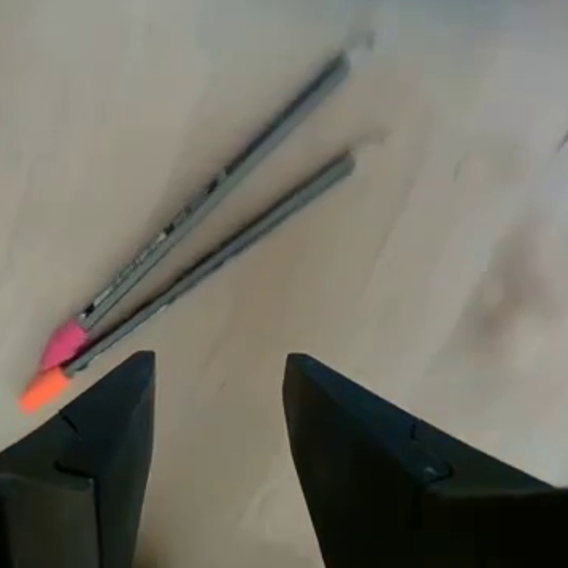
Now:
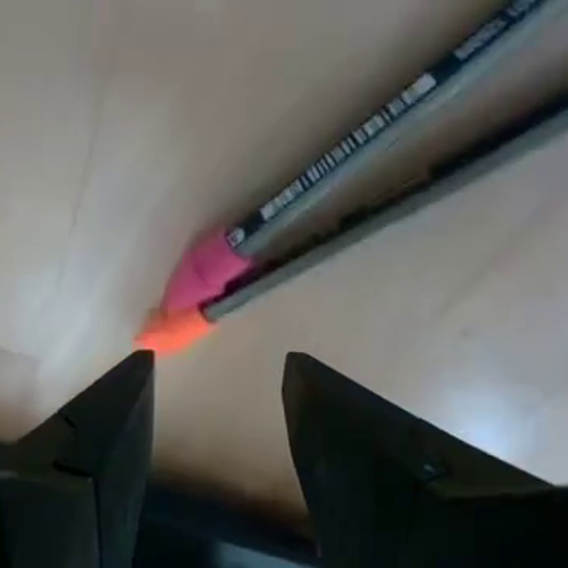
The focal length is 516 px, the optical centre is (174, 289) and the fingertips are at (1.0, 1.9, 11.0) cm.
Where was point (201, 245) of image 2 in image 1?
[60, 326]
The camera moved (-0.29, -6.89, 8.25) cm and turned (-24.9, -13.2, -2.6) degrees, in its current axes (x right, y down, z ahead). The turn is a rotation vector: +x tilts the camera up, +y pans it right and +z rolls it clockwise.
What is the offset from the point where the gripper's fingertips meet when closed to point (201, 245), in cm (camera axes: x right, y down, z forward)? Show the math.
In image 1: (60, 326)
Lens distortion: small
Without the rotation = (60, 326) rotated by (24.9, 13.2, 2.6) degrees = (183, 91)
Parallax in y = 91 - 245 = -154 px
Pixels from centre = 91 - 289 = -198 px
Depth = (focal length · move down - pixels from centre · move ahead) / parallax = (516 · (-6.89) - (-198) · 8.25) / (-154) = (-3555.24 - (-1633.5)) / (-154) = -1921.74 / (-154) = 12.5 cm
Right of the camera = (x - centre x) · depth / focal length = (201 - 174) · 12.5 / 516 = 0.7 cm
Down from the camera = (y - centre y) · depth / focal length = (245 - 289) · 12.5 / 516 = -1.1 cm
From the fingertips = (right, down, depth) - fingertips = (0.7, -1.1, 12.5) - (1.0, 1.9, 11.0) = (-0.3, -3.0, 1.5) cm
Is that point where the fingertips would close? no
